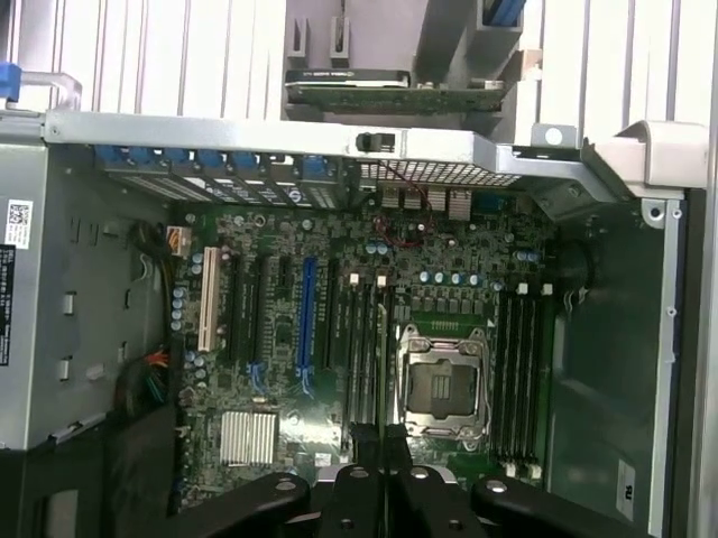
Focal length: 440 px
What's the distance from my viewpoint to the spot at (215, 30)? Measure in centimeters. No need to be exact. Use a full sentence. Relative to the camera, the spot at (215, 30) sits at a depth of 40 centimeters.
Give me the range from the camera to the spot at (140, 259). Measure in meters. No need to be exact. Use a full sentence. The spot at (140, 259) is at a depth of 0.33 meters.
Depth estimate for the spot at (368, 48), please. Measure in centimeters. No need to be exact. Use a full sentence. Seen from the camera, the spot at (368, 48) lies at a depth of 39 centimeters.
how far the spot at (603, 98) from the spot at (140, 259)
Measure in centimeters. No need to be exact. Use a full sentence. The spot at (603, 98) and the spot at (140, 259) are 41 centimeters apart.
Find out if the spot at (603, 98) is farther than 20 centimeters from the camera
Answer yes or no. Yes.
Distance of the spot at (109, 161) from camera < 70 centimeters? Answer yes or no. Yes.
